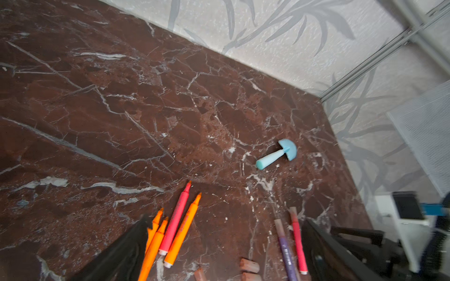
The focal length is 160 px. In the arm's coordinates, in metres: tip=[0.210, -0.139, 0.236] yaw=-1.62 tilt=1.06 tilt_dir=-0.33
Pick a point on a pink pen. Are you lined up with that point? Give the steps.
Pink pen: pixel (164, 247)
Where the gripper would land if lowered straight down: (163, 236)
Error right in the picture ≈ 0.006 m
Error up in the picture ≈ -0.016 m
Picture right, in the arm's axes = (cos(yaw), sin(yaw)) = (cos(-1.62), sin(-1.62)) = (-0.049, -0.999)
Picture up, in the arm's axes = (-sin(yaw), cos(yaw)) = (0.999, -0.049)
Move = error right · picture right + error up · picture up = 0.006 · (-0.049, -0.999) + (-0.016) · (0.999, -0.049) = (-0.016, -0.005) m
New position = tip + move = (0.210, -0.139) + (-0.016, -0.005) = (0.194, -0.144) m
Length of the move = √((-0.016)² + (-0.005)²) = 0.017 m
Lined up (within 0.02 m)? 0.017 < 0.02, so yes
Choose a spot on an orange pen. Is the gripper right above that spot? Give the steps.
Orange pen: pixel (150, 255)
Where the gripper would land if lowered straight down: (163, 236)
Error right in the picture ≈ -0.014 m
Error up in the picture ≈ -0.025 m
Picture right, in the arm's axes = (cos(yaw), sin(yaw)) = (cos(-1.62), sin(-1.62)) = (-0.049, -0.999)
Picture up, in the arm's axes = (-sin(yaw), cos(yaw)) = (0.999, -0.049)
Move = error right · picture right + error up · picture up = -0.014 · (-0.049, -0.999) + (-0.025) · (0.999, -0.049) = (-0.024, 0.015) m
New position = tip + move = (0.210, -0.139) + (-0.024, 0.015) = (0.186, -0.124) m
Length of the move = √((-0.024)² + 0.015²) = 0.028 m
Lined up (within 0.02 m)? 0.028 ≥ 0.02, so no
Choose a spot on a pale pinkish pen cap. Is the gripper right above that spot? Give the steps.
Pale pinkish pen cap: pixel (249, 265)
Where the gripper would land if lowered straight down: (163, 236)
Error right in the picture ≈ 0.169 m
Error up in the picture ≈ -0.048 m
Picture right, in the arm's axes = (cos(yaw), sin(yaw)) = (cos(-1.62), sin(-1.62)) = (-0.049, -0.999)
Picture up, in the arm's axes = (-sin(yaw), cos(yaw)) = (0.999, -0.049)
Move = error right · picture right + error up · picture up = 0.169 · (-0.049, -0.999) + (-0.048) · (0.999, -0.049) = (-0.056, -0.166) m
New position = tip + move = (0.210, -0.139) + (-0.056, -0.166) = (0.154, -0.305) m
Length of the move = √((-0.056)² + (-0.166)²) = 0.175 m
Lined up (within 0.02 m)? 0.175 ≥ 0.02, so no
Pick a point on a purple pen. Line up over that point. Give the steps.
Purple pen: pixel (279, 224)
Where the gripper would land if lowered straight down: (163, 236)
Error right in the picture ≈ 0.264 m
Error up in the picture ≈ 0.022 m
Picture right, in the arm's axes = (cos(yaw), sin(yaw)) = (cos(-1.62), sin(-1.62)) = (-0.049, -0.999)
Picture up, in the arm's axes = (-sin(yaw), cos(yaw)) = (0.999, -0.049)
Move = error right · picture right + error up · picture up = 0.264 · (-0.049, -0.999) + 0.022 · (0.999, -0.049) = (0.009, -0.265) m
New position = tip + move = (0.210, -0.139) + (0.009, -0.265) = (0.219, -0.404) m
Length of the move = √(0.009² + (-0.265)²) = 0.265 m
Already lined up (within 0.02 m)? 0.265 ≥ 0.02, so no
